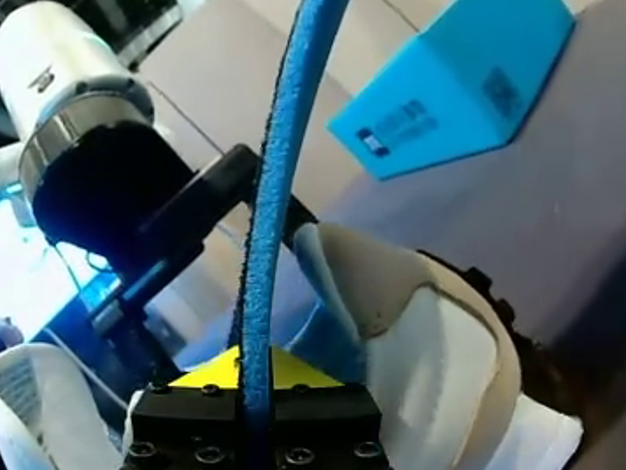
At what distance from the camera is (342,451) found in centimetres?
7.1

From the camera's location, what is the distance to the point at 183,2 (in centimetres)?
464.5

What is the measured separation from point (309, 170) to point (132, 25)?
191.16 inches

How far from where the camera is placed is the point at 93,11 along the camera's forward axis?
3801mm

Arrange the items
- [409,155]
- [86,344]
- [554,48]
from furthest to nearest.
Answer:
1. [86,344]
2. [409,155]
3. [554,48]

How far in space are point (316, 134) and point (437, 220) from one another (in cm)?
152.3

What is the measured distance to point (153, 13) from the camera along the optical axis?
457.3 centimetres

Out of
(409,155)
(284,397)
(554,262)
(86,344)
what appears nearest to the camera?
(284,397)

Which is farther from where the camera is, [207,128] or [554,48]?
[207,128]

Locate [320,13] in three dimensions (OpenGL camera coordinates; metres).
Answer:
(0.003, 0.046, -0.067)

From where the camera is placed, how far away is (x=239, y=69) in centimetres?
172.2

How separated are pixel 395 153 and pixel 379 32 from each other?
1690 mm

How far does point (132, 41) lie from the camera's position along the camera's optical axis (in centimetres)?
477.9

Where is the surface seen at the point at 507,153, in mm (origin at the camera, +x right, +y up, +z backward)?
(195, 76, -324)

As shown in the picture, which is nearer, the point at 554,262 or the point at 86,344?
the point at 554,262

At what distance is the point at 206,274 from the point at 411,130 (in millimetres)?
1685

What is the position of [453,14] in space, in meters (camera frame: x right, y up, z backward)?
(0.154, 0.222, -0.315)

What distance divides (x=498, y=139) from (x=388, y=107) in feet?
0.539

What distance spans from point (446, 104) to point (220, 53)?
1675 millimetres

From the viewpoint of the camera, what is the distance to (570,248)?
6.84 inches

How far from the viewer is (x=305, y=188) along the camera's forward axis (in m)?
1.862

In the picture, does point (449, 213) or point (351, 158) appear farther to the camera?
point (351, 158)

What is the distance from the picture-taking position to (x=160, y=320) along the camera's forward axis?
2033 millimetres
